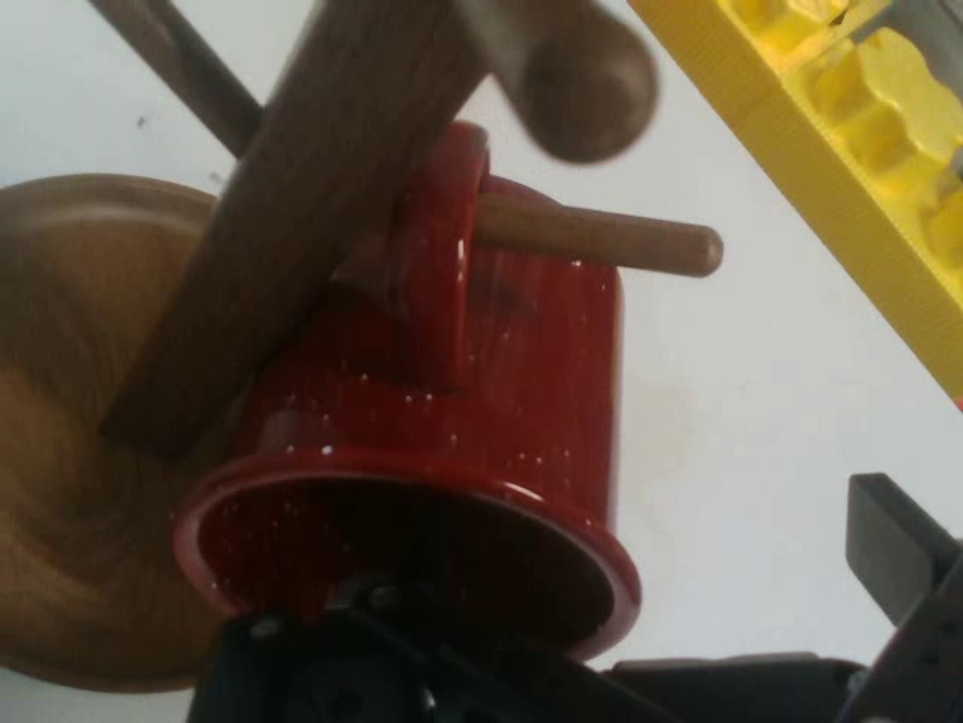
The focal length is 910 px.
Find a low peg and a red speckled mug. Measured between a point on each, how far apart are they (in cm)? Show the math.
Low peg: pixel (602, 243), depth ≈ 15.3 cm
Red speckled mug: pixel (497, 392), depth ≈ 17.3 cm
Difference across the image ≈ 3.1 cm
Depth difference = 17.3 − 15.3 = 2.0 cm
Straight-line distance = √(difference across the image² + depth difference²) = √(3.1² + 2.0²) = 3.7 cm
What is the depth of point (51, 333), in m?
0.249
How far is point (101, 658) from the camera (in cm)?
22.2
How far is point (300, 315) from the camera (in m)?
0.179
